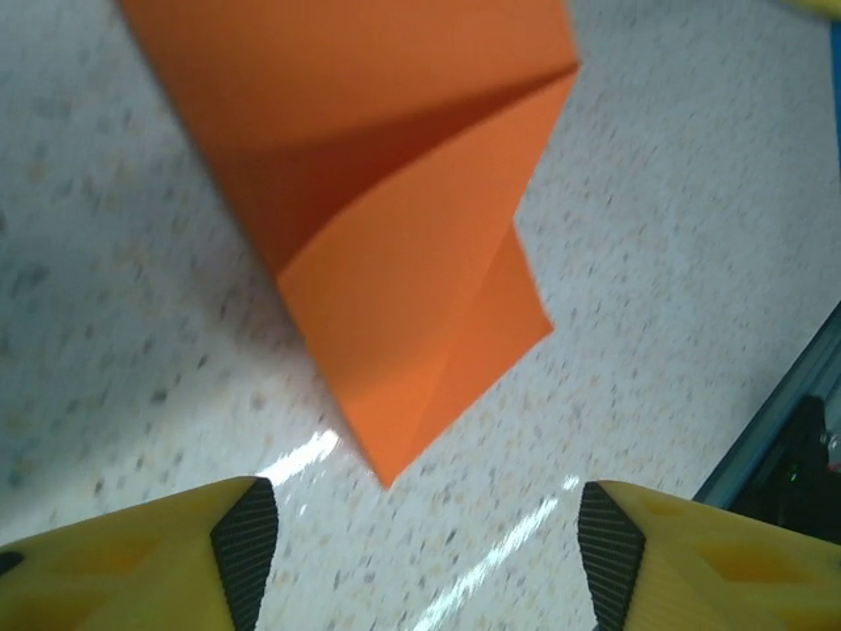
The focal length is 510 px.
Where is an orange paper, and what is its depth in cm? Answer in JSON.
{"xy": [369, 132], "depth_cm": 12.7}
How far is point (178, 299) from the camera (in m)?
0.124
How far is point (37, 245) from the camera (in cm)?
10.6
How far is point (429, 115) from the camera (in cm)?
12.4
